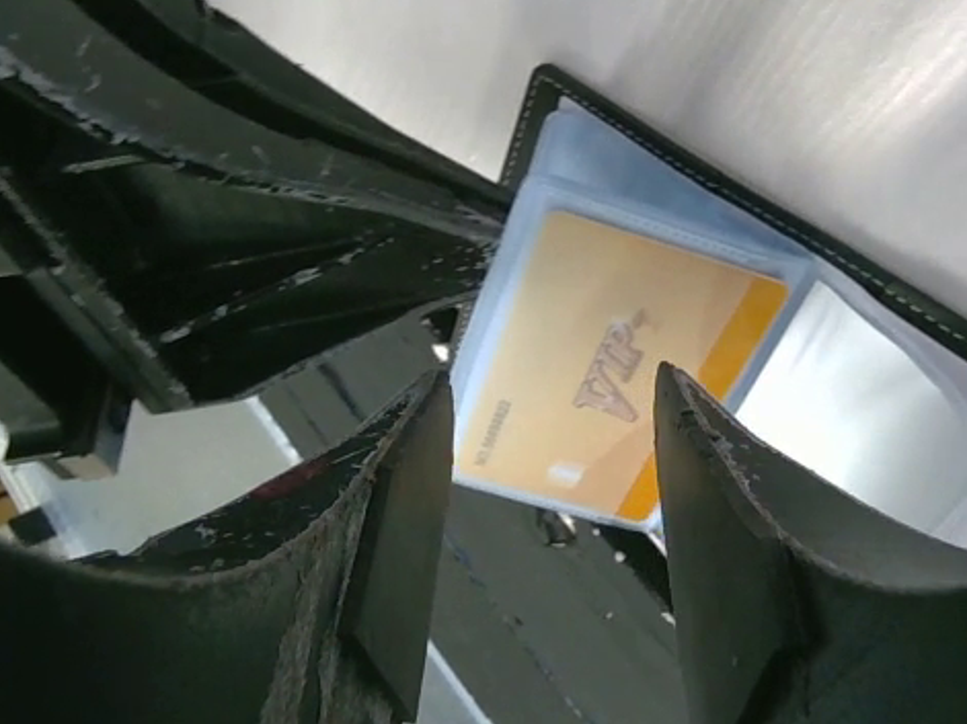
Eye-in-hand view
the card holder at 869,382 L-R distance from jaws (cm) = right: 6.5
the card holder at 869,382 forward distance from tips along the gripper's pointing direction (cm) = 1.0
